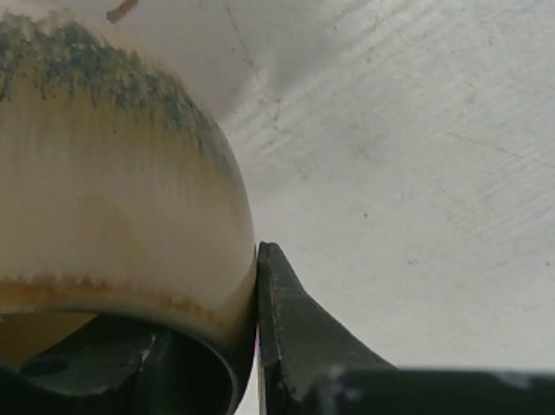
I'd like the distance from the camera to the surface at 311,62. Answer in a sentence.
The camera is separated from the surface at 311,62 by 15.9 cm.
What distance separates the surface at 305,312 from the camera? Answer in a sentence.
The estimated depth of the surface at 305,312 from the camera is 9.7 cm.
Which object lies further away from the lens, the surface at 257,82 or the surface at 266,358? Answer in a sentence.
Between the surface at 257,82 and the surface at 266,358, the greater distance from the camera belongs to the surface at 257,82.
